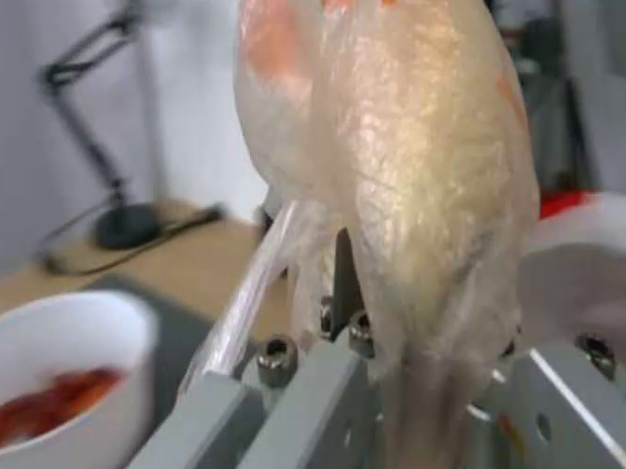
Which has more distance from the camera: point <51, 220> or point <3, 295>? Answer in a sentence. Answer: It's point <51, 220>.
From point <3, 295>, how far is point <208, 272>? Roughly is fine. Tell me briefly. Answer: Looks like 34 centimeters.
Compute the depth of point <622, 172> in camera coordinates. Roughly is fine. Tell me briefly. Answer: Approximately 251 centimeters.
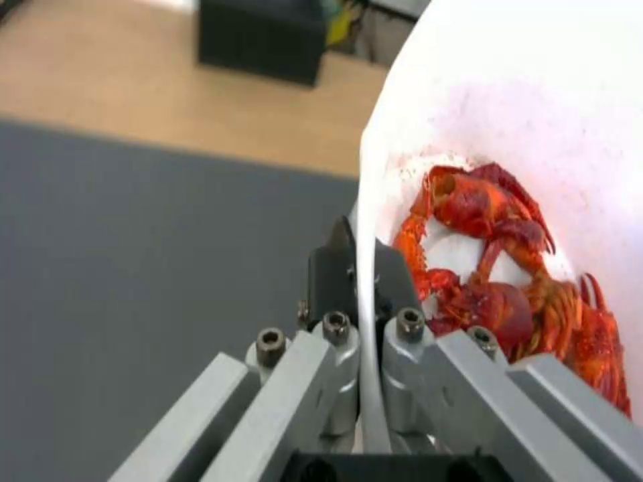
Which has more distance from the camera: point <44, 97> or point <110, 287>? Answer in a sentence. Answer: It's point <44, 97>.
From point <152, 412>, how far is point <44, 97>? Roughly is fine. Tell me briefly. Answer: Looks like 34 centimeters.
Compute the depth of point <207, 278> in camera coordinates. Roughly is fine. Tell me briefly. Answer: Approximately 35 centimeters.
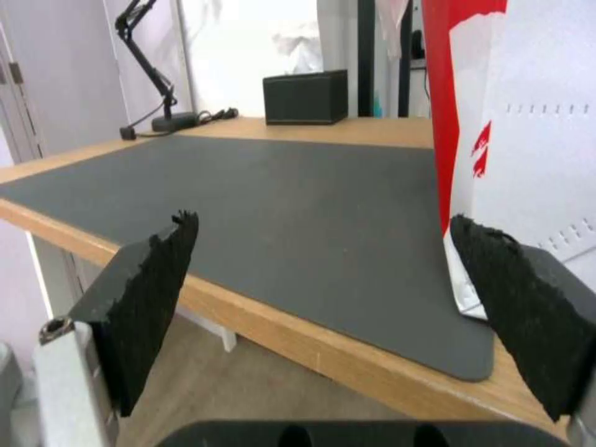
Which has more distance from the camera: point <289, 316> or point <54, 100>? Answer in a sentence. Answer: It's point <54, 100>.
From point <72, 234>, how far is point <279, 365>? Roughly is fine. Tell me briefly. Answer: Looks like 102 centimeters.
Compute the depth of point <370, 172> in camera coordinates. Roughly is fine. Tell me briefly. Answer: Approximately 47 centimeters.
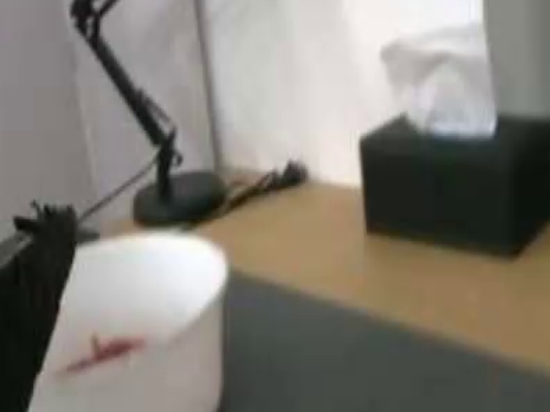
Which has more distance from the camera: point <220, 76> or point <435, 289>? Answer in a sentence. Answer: It's point <220, 76>.
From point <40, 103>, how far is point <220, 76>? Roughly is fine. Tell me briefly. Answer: Looks like 40 centimeters.
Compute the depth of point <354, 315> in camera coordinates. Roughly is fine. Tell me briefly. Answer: Approximately 70 centimeters.
